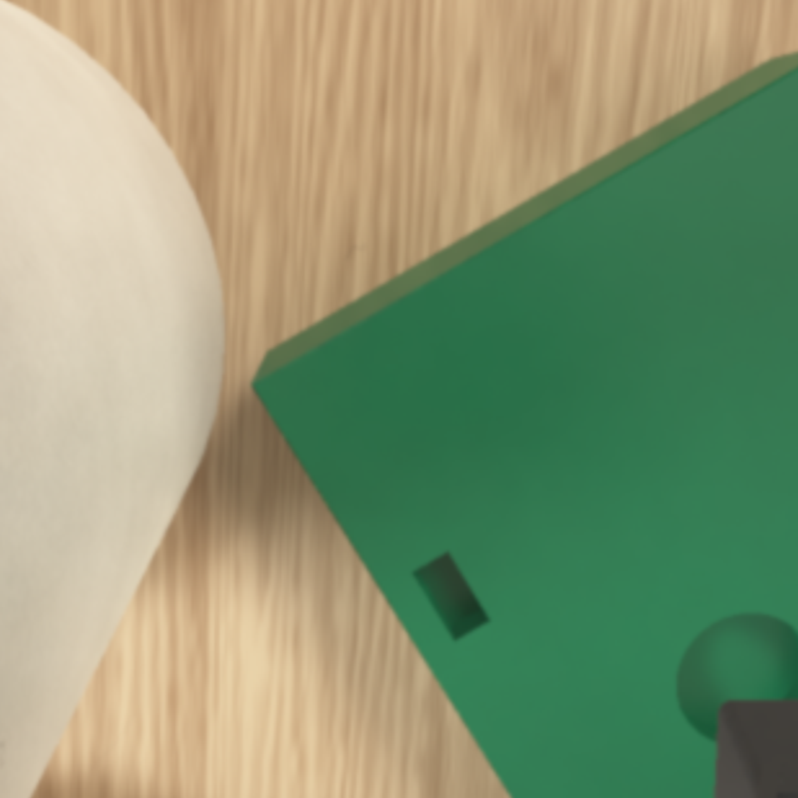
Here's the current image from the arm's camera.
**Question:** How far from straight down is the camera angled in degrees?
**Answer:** 12

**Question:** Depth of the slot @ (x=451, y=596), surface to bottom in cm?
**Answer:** 0.7

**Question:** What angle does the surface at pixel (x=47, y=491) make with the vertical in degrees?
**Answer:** 0

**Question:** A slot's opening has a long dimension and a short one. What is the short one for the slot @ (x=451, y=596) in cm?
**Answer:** 0.7

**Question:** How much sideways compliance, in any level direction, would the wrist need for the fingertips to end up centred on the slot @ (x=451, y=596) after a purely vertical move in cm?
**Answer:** 3.3

